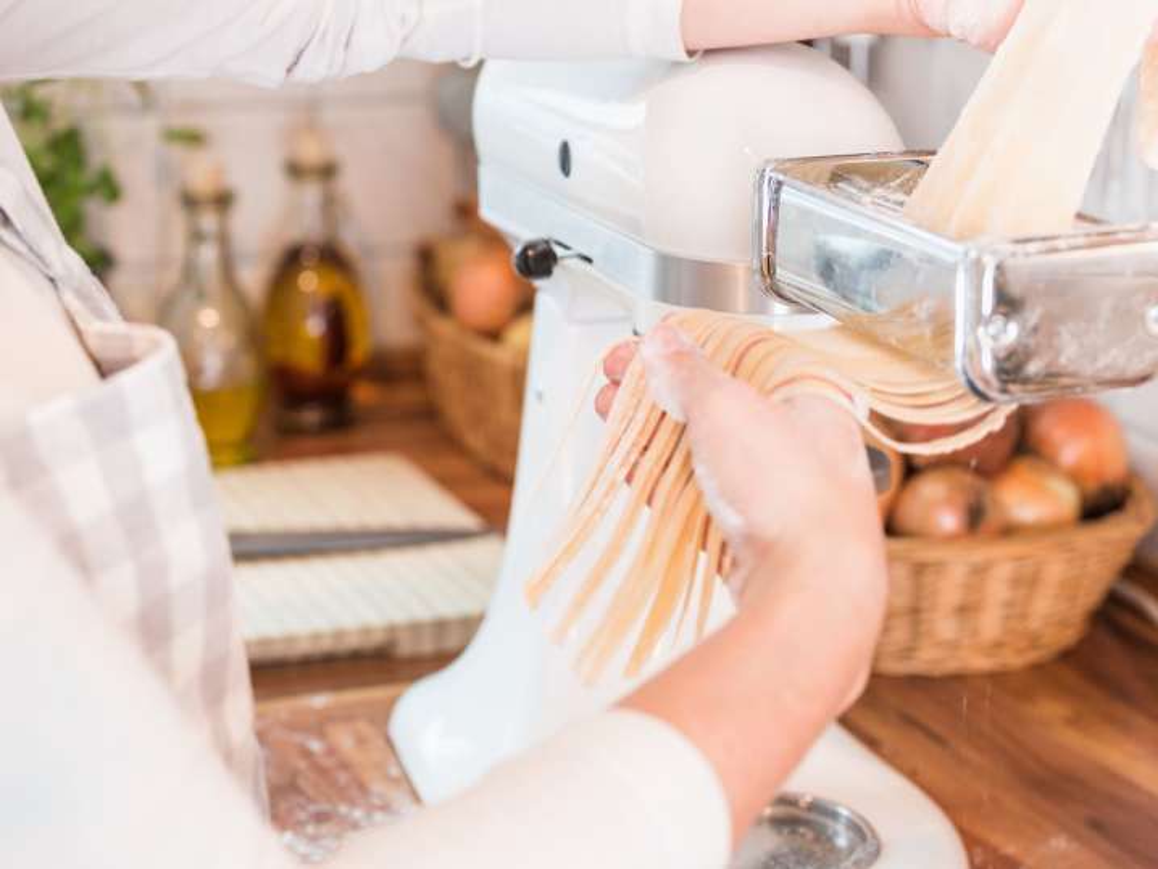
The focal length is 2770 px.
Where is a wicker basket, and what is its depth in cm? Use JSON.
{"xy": [474, 387], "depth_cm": 222.0}
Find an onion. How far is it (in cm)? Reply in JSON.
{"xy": [968, 457], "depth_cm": 176.6}
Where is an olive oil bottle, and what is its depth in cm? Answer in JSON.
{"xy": [215, 323], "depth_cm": 220.5}
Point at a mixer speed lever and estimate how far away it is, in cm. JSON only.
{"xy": [542, 258], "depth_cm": 145.7}
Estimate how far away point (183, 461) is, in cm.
114.7
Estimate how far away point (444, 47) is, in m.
1.439
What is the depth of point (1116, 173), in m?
1.750
